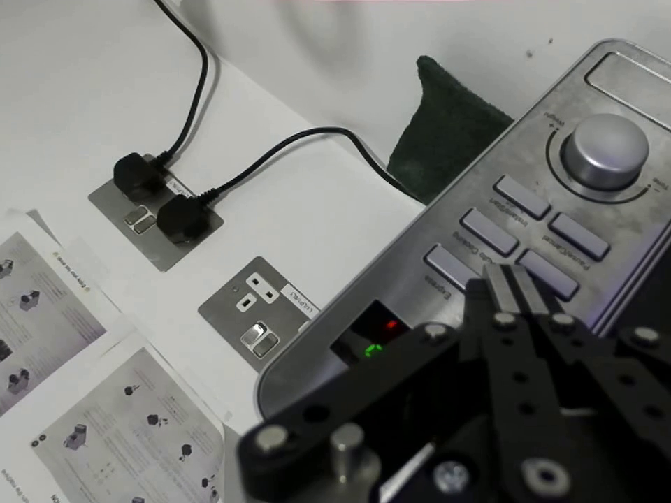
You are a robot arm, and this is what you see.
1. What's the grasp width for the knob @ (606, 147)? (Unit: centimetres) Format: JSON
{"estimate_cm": 3}
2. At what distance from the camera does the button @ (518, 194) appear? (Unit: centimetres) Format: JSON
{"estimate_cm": 19}
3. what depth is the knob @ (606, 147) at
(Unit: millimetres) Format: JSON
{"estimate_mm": 192}
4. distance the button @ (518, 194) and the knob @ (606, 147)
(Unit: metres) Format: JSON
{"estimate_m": 0.04}
